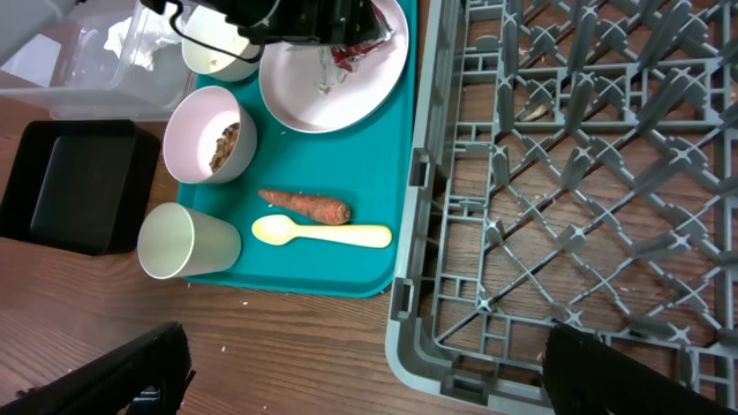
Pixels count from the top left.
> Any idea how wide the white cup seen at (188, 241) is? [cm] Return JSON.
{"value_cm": 6.6}
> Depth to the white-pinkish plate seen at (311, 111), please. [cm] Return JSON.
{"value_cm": 43.5}
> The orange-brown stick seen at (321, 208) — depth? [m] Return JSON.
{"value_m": 0.382}
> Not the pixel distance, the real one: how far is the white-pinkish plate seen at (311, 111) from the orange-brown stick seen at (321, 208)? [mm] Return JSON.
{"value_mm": 126}
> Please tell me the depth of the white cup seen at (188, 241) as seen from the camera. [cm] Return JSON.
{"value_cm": 38.4}
